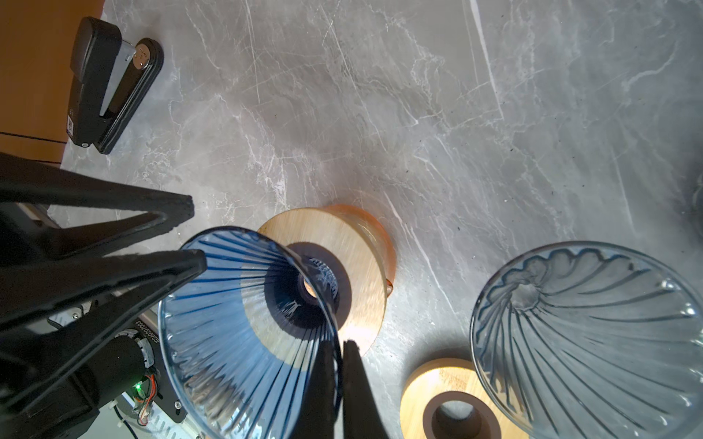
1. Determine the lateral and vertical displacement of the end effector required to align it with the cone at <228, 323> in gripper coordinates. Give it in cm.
6.3cm to the left, 2.7cm down
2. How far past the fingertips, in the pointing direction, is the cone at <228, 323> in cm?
3.7cm
